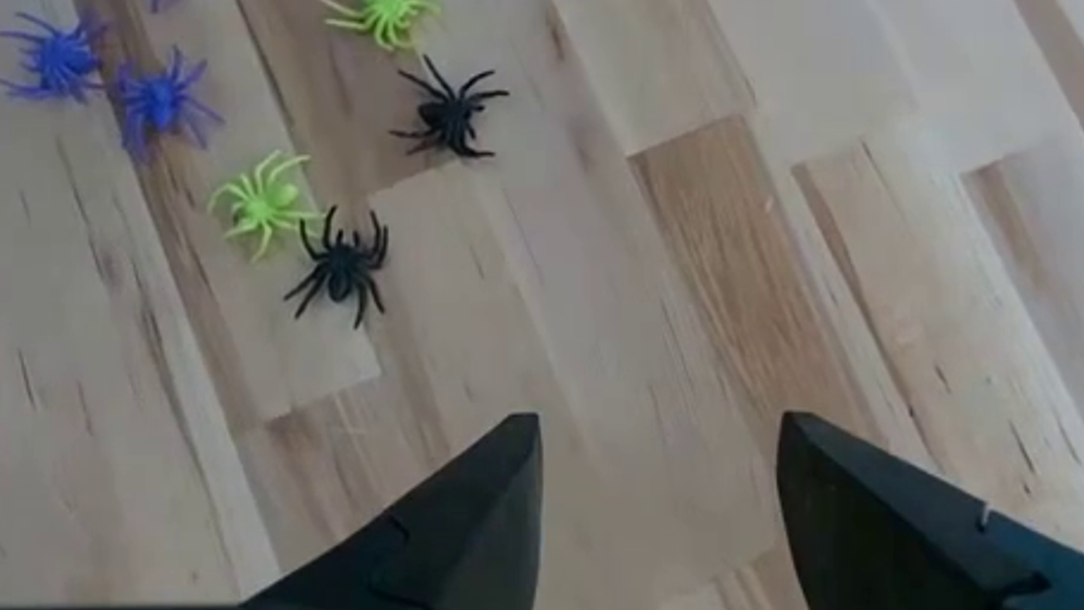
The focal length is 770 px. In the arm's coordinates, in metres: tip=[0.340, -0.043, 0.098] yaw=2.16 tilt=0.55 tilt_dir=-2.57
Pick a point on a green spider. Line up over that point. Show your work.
Green spider: at (263, 196)
Spot straight below the gripper: (635, 452)
Gap right in the picture ≈ -0.107 m
Gap up in the picture ≈ 0.073 m
Picture right, in the arm's axes = (cos(yaw), sin(yaw)) = (cos(2.16), sin(2.16)) = (-0.556, 0.831)
Picture up, in the arm's axes = (-sin(yaw), cos(yaw)) = (-0.831, -0.556)
Move = gap right · picture right + gap up · picture up = -0.107 · (-0.556, 0.831) + 0.073 · (-0.831, -0.556) = (-0.001, -0.130) m
Goal = tip + move = (0.340, -0.043) + (-0.001, -0.130) = (0.339, -0.173) m
Distance to move = √((-0.001)² + (-0.130)²) = 0.130 m
Lined up before moving (within 0.02 m)? 0.130 ≥ 0.02, so no
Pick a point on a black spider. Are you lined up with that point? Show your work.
Black spider: at (449, 113)
Spot straight below the gripper: (635, 452)
Gap right in the picture ≈ -0.055 m
Gap up in the picture ≈ 0.098 m
Picture right, in the arm's axes = (cos(yaw), sin(yaw)) = (cos(2.16), sin(2.16)) = (-0.556, 0.831)
Picture up, in the arm's axes = (-sin(yaw), cos(yaw)) = (-0.831, -0.556)
Move = gap right · picture right + gap up · picture up = -0.055 · (-0.556, 0.831) + 0.098 · (-0.831, -0.556) = (-0.051, -0.100) m
Goal = tip + move = (0.340, -0.043) + (-0.051, -0.100) = (0.289, -0.143) m
Distance to move = √((-0.051)² + (-0.100)²) = 0.112 m
Lined up (within 0.02 m)? 0.112 ≥ 0.02, so no
